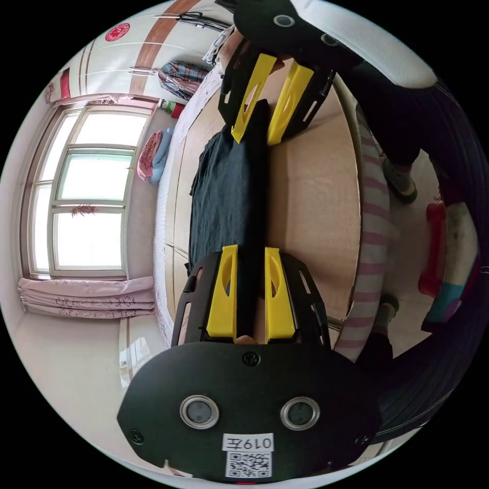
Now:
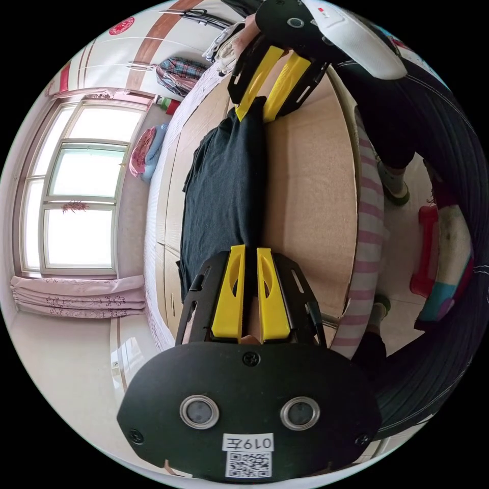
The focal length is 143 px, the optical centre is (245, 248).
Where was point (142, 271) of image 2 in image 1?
[152, 272]
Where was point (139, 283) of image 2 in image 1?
[149, 284]
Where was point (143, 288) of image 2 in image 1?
[153, 288]
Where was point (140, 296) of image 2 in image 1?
[150, 296]
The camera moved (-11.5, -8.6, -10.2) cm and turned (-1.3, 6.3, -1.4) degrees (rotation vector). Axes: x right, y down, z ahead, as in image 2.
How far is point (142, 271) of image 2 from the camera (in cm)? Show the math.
Same point in image 1: (152, 272)
Lens distortion: too large to triangulate
Depth by eye ≈ 281.7 cm
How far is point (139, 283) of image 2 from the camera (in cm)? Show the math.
Same point in image 1: (149, 284)
Lens distortion: too large to triangulate
Depth by eye ≈ 264.0 cm
